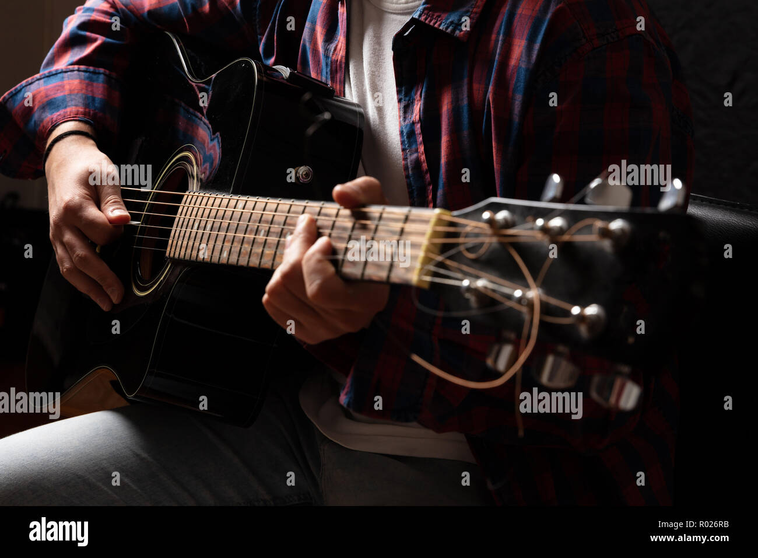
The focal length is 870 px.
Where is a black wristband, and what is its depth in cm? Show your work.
Pixel: (61, 138)
Edge pixels: (42, 157), (87, 131)
Size in pixels = √((87 − 42)² + (157 − 131)²) = 52 px
Real size ≈ 7.2 cm
Depth = focal length × real size ÷ size in pixels = 870 × 7.2 ÷ 52 = 120.5 cm
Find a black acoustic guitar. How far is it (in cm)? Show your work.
Pixel: (258, 193)
Edge pixels: (53, 261), (695, 261)
Size in pixels = 695 − 53 = 642 px
Real size ≈ 73.0 cm
Depth = focal length × real size ÷ size in pixels = 870 × 73.0 ÷ 642 = 98.9 cm
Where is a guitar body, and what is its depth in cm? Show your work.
Pixel: (175, 297)
Edge pixels: (126, 398), (266, 67)
Size in pixels = √((266 − 126)² + (398 − 67)²) = 359 px
Real size ≈ 42.4 cm
Depth = focal length × real size ÷ size in pixels = 870 × 42.4 ÷ 359 = 102.8 cm
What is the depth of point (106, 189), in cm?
113.2
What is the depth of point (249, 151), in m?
0.99
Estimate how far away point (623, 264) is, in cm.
67.3
